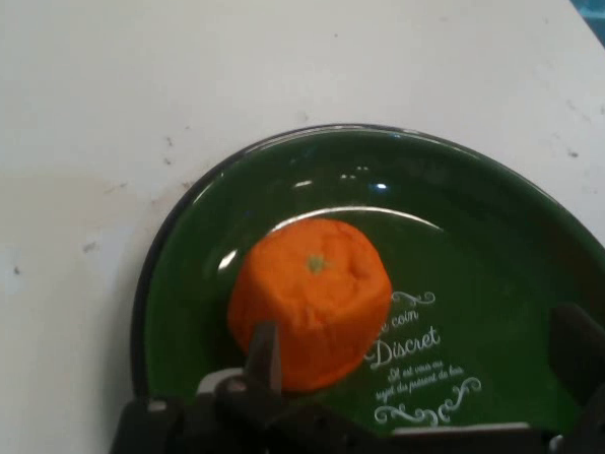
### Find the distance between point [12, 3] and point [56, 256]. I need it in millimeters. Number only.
178

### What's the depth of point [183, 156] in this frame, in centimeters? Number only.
31.7

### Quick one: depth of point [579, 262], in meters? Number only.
0.300

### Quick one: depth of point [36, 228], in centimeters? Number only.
27.4

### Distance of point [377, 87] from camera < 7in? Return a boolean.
false

